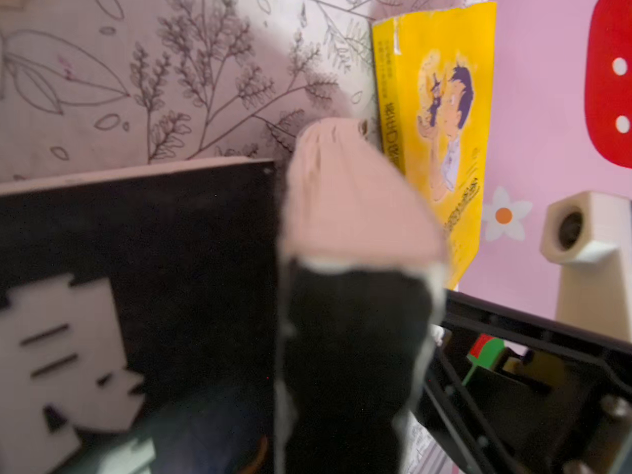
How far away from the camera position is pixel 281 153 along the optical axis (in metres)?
0.137

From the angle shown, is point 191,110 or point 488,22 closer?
point 191,110

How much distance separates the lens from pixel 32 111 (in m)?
0.078

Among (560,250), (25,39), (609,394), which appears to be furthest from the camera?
(560,250)

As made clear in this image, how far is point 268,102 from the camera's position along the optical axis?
0.421ft

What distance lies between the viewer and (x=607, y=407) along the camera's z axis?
9.7 centimetres

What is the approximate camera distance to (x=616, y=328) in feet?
0.423

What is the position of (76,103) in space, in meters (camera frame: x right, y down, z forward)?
(-0.058, -0.031, 0.084)

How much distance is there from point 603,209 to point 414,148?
9.3 centimetres

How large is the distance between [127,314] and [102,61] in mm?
60

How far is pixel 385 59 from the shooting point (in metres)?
0.170

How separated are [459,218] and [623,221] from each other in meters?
0.138

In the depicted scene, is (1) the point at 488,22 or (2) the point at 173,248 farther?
(1) the point at 488,22

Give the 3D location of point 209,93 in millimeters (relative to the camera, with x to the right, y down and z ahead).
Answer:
(-34, -43, 110)

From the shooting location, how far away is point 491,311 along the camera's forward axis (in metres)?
0.119

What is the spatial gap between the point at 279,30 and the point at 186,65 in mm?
43

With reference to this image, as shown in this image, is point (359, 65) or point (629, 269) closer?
point (629, 269)

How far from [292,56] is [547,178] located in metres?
0.332

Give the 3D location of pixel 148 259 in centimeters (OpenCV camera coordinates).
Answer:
(-4.2, 0.5, 8.7)

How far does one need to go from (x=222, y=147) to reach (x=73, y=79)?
43mm

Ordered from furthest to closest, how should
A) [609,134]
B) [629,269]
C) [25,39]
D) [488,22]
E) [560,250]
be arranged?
[609,134] → [488,22] → [560,250] → [629,269] → [25,39]

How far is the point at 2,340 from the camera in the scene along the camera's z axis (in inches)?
2.71

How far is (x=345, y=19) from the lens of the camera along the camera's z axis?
15.5 centimetres
